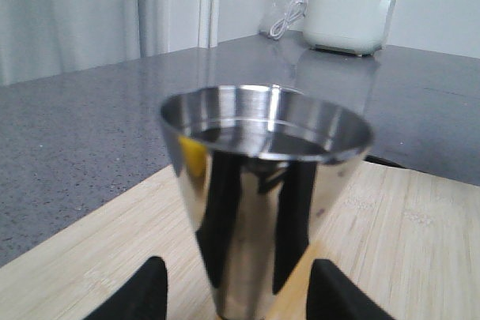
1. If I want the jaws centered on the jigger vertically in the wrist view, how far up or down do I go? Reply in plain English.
0.051 metres up.
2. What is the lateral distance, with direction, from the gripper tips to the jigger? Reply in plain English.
Approximately 0.004 metres right.
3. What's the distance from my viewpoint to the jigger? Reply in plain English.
It's about 0.068 metres away.
